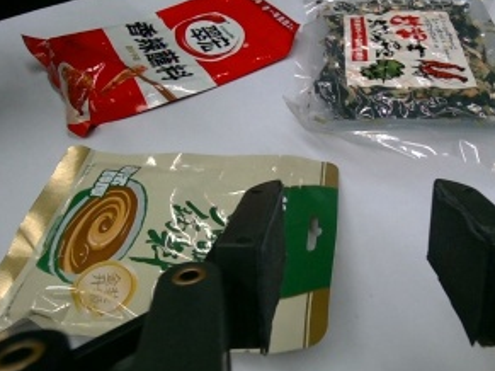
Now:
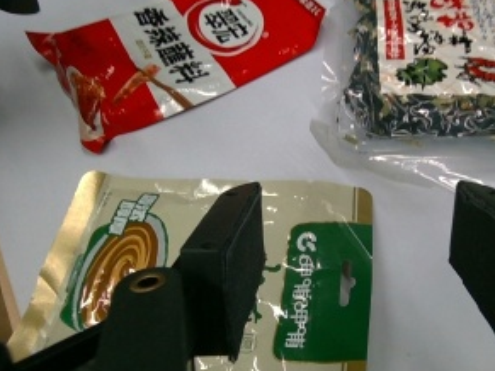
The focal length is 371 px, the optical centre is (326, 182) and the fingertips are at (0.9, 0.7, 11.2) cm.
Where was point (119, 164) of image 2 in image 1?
[104, 143]
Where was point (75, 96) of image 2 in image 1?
[65, 87]
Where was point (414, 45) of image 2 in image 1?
[376, 50]
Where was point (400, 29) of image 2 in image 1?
[364, 39]
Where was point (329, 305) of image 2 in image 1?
[298, 250]
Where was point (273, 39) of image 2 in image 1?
[252, 49]
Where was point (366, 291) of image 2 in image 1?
[331, 238]
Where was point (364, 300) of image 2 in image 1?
[329, 247]
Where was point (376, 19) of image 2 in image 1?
[344, 31]
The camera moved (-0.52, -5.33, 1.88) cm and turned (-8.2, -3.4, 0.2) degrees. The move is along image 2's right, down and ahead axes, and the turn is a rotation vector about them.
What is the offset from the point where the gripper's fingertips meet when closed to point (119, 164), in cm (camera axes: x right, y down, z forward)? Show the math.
Match in image 1: (104, 143)
Lens distortion: small
Corrected for the turn = (104, 143) rotated by (8.2, 3.4, -0.2) degrees = (128, 91)
Disparity in y = 91 − 164 = -73 px
Pixels from centre = 91 − 182 = -91 px
Depth = (focal length × move down − pixels from centre × move ahead) ÷ disparity = (371 × (-5.33) − (-91) × 1.88) ÷ (-73) = (-1977.43 − (-171.08)) ÷ (-73) = -1806.35 ÷ (-73) = 24.7 cm
Right of the camera = (x − centre x) × depth ÷ focal length = (119 − 326) × 24.7 ÷ 371 = -13.8 cm
Down from the camera = (y − centre y) × depth ÷ focal length = (164 − 182) × 24.7 ÷ 371 = -1.2 cm
Offset = (right, down, depth) − fingertips = (-13.8, -1.2, 24.7) − (0.9, 0.7, 11.2) = (-14.7, -1.9, 13.5) cm
Is that point where the fingertips would close? no
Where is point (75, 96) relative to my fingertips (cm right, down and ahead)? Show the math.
Match in image 1: (65, 87)
Lens distortion: small
Corrected for the turn = (65, 87) rotated by (8.2, 3.4, -0.2) degrees = (85, 34)
Disparity in y = 34 − 96 = -62 px
Pixels from centre = 34 − 182 = -148 px
Depth = (focal length × move down − pixels from centre × move ahead) ÷ disparity = (371 × (-5.33) − (-148) × 1.88) ÷ (-62) = (-1977.43 − (-278.24)) ÷ (-62) = -1699.19 ÷ (-62) = 27.4 cm
Right of the camera ≈ -18.7 cm
Down from the camera ≈ -6.4 cm
Offset = (right, down, depth) − fingertips = (-18.7, -6.4, 27.4) − (0.9, 0.7, 11.2) = (-19.6, -7.1, 16.2) cm
Is that point where the fingertips would close? no
